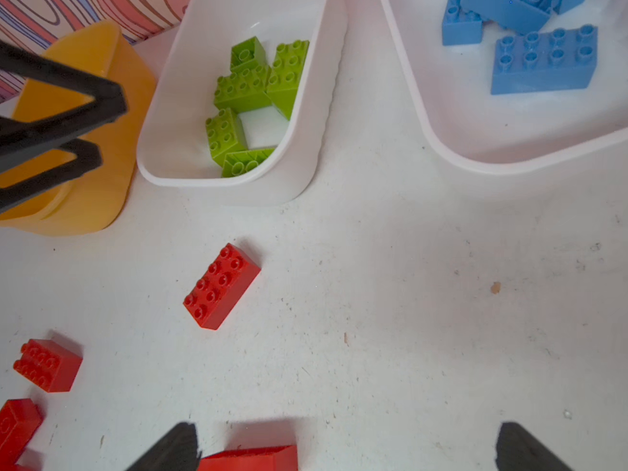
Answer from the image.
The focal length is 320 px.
Between the yellow tub and the red lego located at (218, 290), the lens is nearest to the red lego.
Width-wise, the red lego located at (218, 290) comes in at 36 millimetres.
As for the lime green lego located at (292, 54) and the blue brick located at (542, 62), the farther away is the lime green lego.
The blue brick located at (542, 62) and the lime green lego located at (292, 54) are 198 millimetres apart.
